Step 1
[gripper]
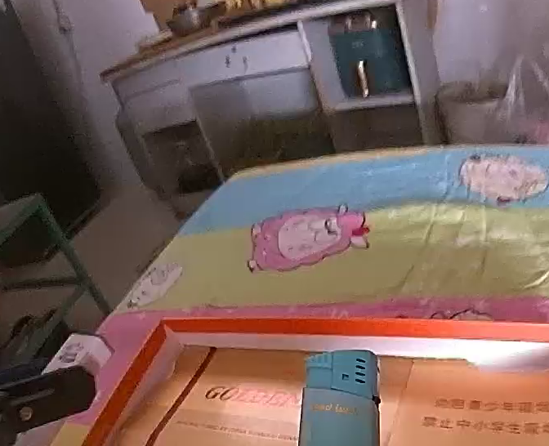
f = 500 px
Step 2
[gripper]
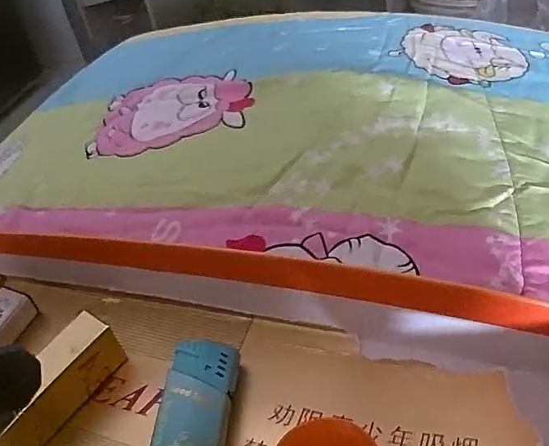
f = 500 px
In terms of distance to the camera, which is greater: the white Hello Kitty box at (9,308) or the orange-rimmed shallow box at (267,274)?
The white Hello Kitty box

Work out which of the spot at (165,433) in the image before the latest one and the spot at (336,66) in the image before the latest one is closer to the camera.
The spot at (165,433) in the image before the latest one

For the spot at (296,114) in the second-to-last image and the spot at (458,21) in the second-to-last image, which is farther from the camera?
The spot at (296,114) in the second-to-last image

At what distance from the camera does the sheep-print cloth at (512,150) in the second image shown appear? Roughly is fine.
~0.2 metres

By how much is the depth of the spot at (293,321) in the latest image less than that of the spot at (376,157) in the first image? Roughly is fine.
0.4 metres

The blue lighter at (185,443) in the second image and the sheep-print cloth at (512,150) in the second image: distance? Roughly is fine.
~0.2 metres

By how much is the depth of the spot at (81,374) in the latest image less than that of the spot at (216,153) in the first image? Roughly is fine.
1.9 metres

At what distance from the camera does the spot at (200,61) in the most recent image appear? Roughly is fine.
~0.4 metres

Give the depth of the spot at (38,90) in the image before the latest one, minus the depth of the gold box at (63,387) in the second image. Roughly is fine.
2.4 metres

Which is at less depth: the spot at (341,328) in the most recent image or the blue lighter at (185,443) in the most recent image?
The blue lighter at (185,443) in the most recent image

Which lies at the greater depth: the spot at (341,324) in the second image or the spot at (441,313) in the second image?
The spot at (341,324) in the second image

